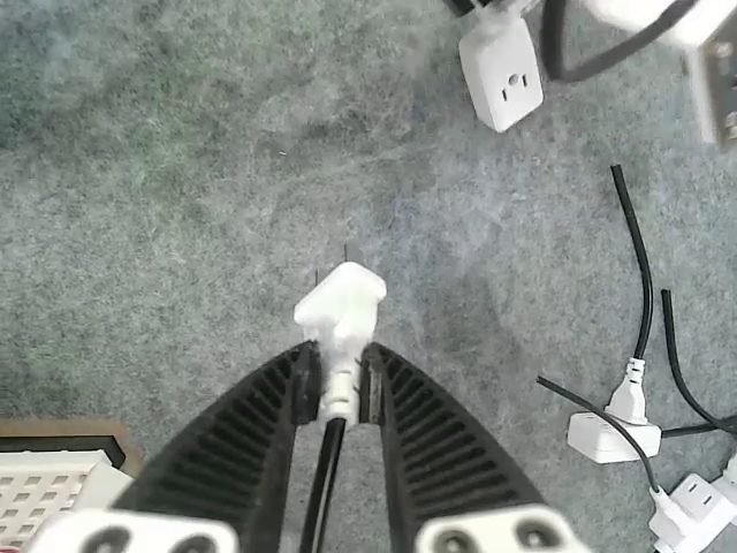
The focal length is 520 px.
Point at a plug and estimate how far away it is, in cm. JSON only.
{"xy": [498, 51], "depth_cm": 26.0}
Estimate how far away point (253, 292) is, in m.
0.261
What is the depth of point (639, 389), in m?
0.321
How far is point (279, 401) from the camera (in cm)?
10.8
